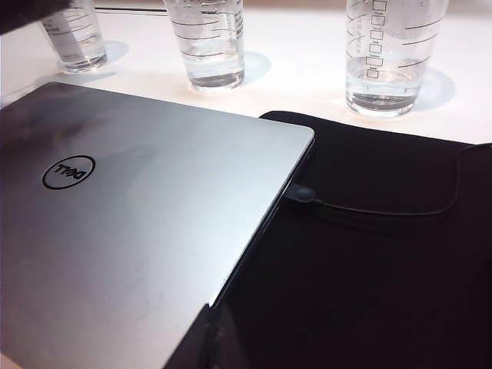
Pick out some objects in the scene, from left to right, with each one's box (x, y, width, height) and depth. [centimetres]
1. silver Dell laptop: [0, 83, 314, 286]; 23.1 cm
2. clear measuring cup: [42, 0, 65, 72]; 43.8 cm
3. clear measuring cup: [165, 0, 79, 91]; 34.7 cm
4. black desk mat: [225, 111, 267, 258]; 19.9 cm
5. black USB cable: [284, 142, 208, 76]; 24.1 cm
6. clear measuring cup: [346, 0, 102, 117]; 28.0 cm

